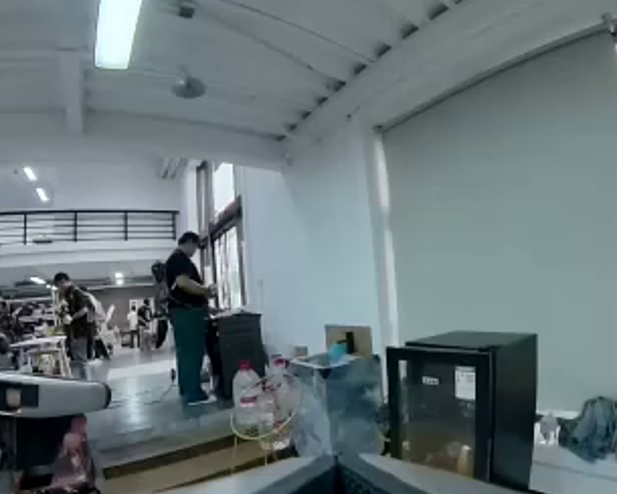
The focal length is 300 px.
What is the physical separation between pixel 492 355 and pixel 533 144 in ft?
4.44

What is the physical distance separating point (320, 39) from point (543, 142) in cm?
151.1

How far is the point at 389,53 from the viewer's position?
2012 mm

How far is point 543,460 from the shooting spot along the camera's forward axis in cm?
105.4

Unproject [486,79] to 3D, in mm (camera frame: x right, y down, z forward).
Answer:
(1086, -1103, 1696)

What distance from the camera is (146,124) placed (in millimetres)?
2528

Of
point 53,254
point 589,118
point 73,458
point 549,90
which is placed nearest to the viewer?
point 589,118

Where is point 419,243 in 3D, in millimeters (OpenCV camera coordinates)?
(785, -36, 2096)

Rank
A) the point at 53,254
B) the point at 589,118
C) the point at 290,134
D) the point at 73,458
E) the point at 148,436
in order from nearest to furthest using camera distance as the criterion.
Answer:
1. the point at 589,118
2. the point at 73,458
3. the point at 148,436
4. the point at 290,134
5. the point at 53,254

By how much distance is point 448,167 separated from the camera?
1934 millimetres

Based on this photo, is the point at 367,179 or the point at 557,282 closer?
the point at 557,282

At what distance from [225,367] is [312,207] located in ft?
5.87

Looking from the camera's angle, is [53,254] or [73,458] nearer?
[73,458]

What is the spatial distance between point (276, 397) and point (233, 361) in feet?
3.08

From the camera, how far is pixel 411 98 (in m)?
2.09

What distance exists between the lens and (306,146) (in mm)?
3010

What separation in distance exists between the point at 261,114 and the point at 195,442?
2857mm

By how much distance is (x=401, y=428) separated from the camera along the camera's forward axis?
96.1 cm

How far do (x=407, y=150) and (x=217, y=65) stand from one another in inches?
58.85

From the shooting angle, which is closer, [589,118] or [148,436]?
[589,118]

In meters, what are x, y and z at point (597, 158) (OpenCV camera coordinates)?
(1.423, -0.515, 1.171)

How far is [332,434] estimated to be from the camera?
1.73m

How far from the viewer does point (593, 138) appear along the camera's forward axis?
118.5 centimetres
